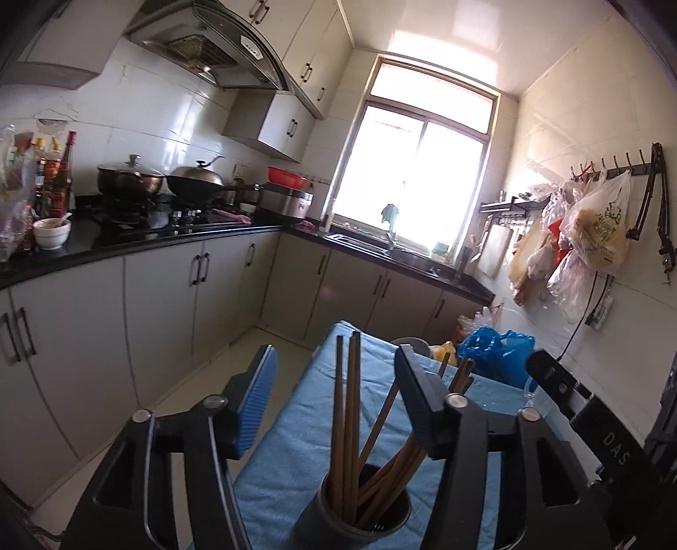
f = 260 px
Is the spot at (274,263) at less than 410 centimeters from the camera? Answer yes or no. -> Yes
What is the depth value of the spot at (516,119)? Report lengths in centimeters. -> Approx. 151 centimeters
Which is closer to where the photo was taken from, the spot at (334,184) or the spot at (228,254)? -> The spot at (228,254)
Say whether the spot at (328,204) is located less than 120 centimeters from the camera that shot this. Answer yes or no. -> No
